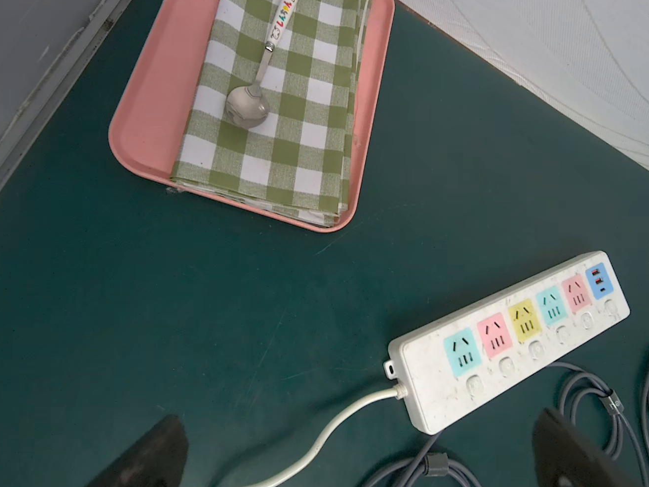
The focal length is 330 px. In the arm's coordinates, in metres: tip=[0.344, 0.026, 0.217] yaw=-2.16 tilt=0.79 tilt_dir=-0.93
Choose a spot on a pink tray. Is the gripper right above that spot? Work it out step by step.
Pink tray: at (145, 134)
Spot straight below the gripper: (270, 377)
Error right in the image ≈ -0.118 m
Error up in the image ≈ 0.191 m
Image right, in the arm's axes = (cos(yaw), sin(yaw)) = (cos(-2.16), sin(-2.16)) = (-0.556, -0.831)
Image up, in the arm's axes = (-sin(yaw), cos(yaw)) = (0.831, -0.556)
Move = error right * image right + error up * image up = -0.118 * (-0.556, -0.831) + 0.191 * (0.831, -0.556) = (0.224, -0.008) m
Goal = tip + move = (0.344, 0.026) + (0.224, -0.008) = (0.568, 0.018) m
Distance to move = sqrt(0.224^2 + (-0.008)^2) = 0.224 m
Lined up (within 0.02 m)? 0.224 >= 0.02, so no
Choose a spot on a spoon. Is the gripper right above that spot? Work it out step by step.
Spoon: at (248, 105)
Spot straight below the gripper: (270, 377)
Error right in the image ≈ -0.035 m
Error up in the image ≈ 0.223 m
Image right, in the arm's axes = (cos(yaw), sin(yaw)) = (cos(-2.16), sin(-2.16)) = (-0.556, -0.831)
Image up, in the arm's axes = (-sin(yaw), cos(yaw)) = (0.831, -0.556)
Move = error right * image right + error up * image up = -0.035 * (-0.556, -0.831) + 0.223 * (0.831, -0.556) = (0.205, -0.095) m
Goal = tip + move = (0.344, 0.026) + (0.205, -0.095) = (0.549, -0.069) m
Distance to move = sqrt(0.205^2 + (-0.095)^2) = 0.226 m
Lined up (within 0.02 m)? 0.226 >= 0.02, so no
